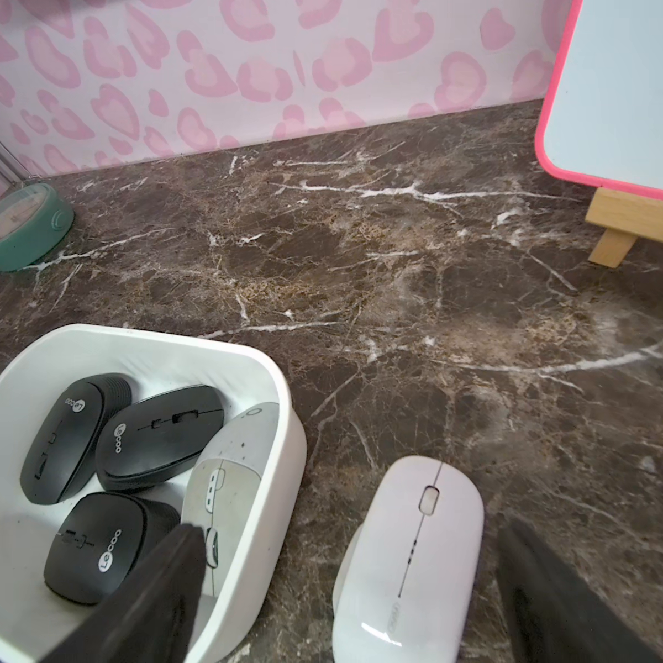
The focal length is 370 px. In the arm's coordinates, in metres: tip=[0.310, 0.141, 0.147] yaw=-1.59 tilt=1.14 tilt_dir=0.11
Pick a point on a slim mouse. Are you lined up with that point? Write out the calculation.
Slim mouse: pixel (410, 551)
Spot straight below the gripper: (403, 590)
Offset right in the image ≈ 0.005 m
Offset up in the image ≈ 0.015 m
Image right, in the arm's axes = (cos(yaw), sin(yaw)) = (cos(-1.59), sin(-1.59)) = (-0.019, -1.000)
Image up, in the arm's axes = (-sin(yaw), cos(yaw)) = (1.000, -0.019)
Move = offset right × image right + offset up × image up = 0.005 × (-0.019, -1.000) + 0.015 × (1.000, -0.019) = (0.015, -0.005) m
New position = tip + move = (0.310, 0.141) + (0.015, -0.005) = (0.325, 0.136) m
Distance to move = √(0.015² + (-0.005)²) = 0.016 m
Lined up (within 0.02 m)? 0.016 < 0.02, so yes
